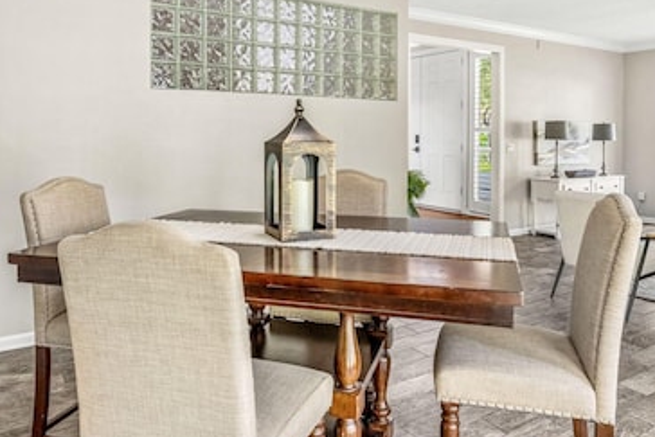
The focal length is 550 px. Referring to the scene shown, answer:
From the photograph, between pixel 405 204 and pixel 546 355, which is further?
pixel 405 204

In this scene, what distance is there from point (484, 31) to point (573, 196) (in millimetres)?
3139

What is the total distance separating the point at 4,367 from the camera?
298 centimetres

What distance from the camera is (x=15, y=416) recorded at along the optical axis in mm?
2497

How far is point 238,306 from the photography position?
1.16m

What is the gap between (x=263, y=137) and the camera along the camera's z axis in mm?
3810

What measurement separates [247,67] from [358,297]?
268 centimetres

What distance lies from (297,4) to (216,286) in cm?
321

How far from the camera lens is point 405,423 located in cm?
241

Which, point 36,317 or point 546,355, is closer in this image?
point 546,355

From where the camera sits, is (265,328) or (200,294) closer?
(200,294)

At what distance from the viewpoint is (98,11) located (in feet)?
10.4

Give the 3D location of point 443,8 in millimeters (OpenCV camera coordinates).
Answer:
(1191, -2160, 5368)

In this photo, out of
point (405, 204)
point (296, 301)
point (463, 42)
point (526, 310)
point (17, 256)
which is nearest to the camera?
point (296, 301)

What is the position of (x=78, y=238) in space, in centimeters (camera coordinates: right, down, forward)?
(-55, 4, 124)

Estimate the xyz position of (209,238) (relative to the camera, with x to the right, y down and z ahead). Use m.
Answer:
(-0.41, 0.06, 1.95)

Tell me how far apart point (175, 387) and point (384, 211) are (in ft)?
5.23

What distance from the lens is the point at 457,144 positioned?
24.8ft

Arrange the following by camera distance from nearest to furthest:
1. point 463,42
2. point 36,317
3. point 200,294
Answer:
point 200,294
point 36,317
point 463,42

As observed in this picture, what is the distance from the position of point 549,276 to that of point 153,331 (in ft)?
13.7

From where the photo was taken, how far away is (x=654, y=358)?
120 inches

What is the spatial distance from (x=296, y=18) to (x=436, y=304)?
120 inches

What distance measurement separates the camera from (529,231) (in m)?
6.64
